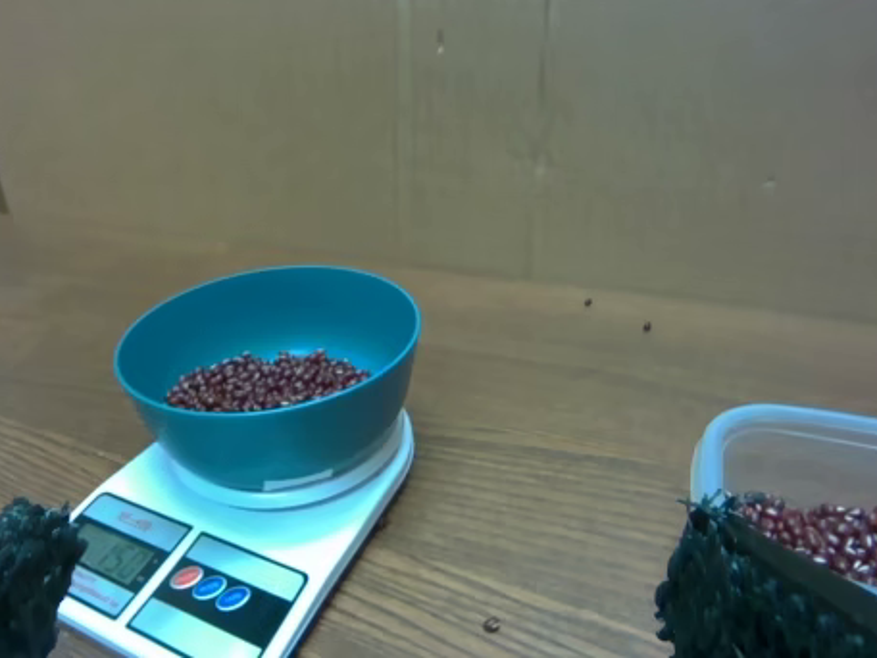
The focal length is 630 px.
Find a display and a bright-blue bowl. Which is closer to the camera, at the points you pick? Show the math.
Display: at (116, 558), depth: about 31.7 cm
Bright-blue bowl: at (299, 310), depth: about 42.9 cm
Compare the depths: 31.7 < 42.9
Closer: display
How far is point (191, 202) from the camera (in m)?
0.802
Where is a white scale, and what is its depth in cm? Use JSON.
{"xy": [214, 562], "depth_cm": 30.8}
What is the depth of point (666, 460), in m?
0.386
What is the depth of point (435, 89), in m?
0.608
